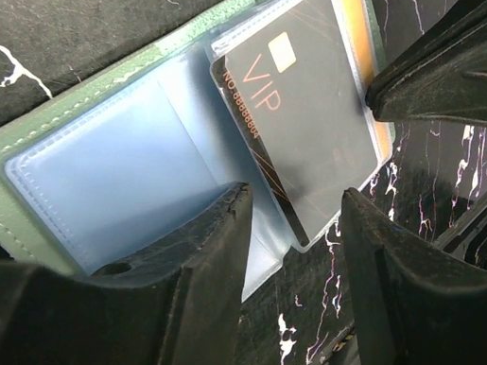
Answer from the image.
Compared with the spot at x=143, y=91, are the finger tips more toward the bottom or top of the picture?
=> bottom
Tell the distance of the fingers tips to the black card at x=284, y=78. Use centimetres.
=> 4.2
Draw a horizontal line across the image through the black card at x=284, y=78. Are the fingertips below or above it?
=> below
